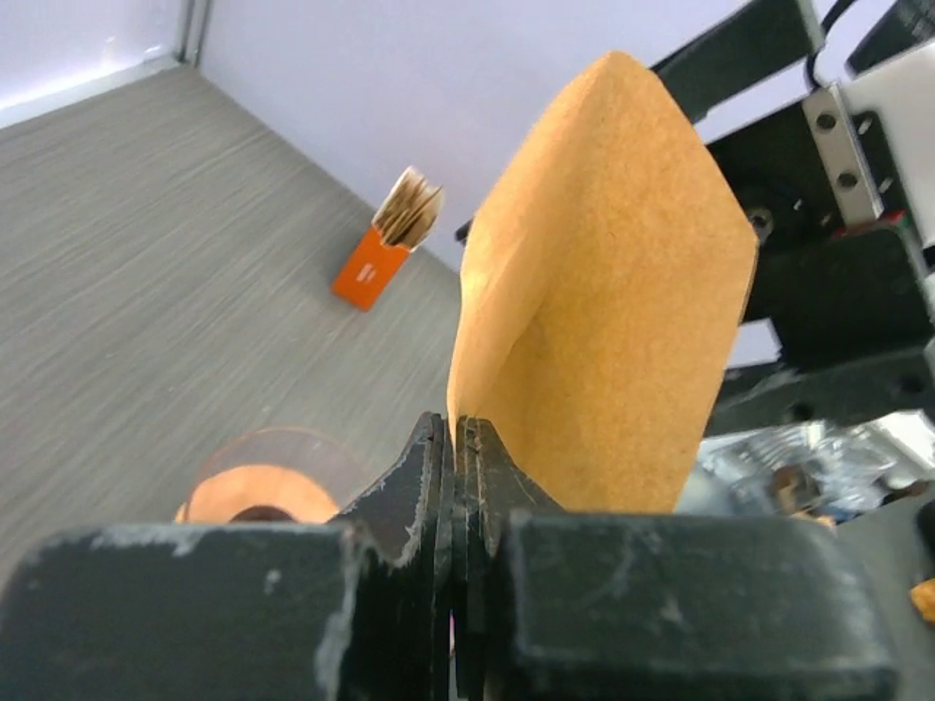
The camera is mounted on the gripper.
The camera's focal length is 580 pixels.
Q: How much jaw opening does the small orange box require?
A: about 2.1 inches
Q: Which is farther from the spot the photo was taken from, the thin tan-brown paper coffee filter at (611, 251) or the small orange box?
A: the small orange box
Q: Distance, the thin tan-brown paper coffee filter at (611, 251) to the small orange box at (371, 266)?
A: about 22.1 inches
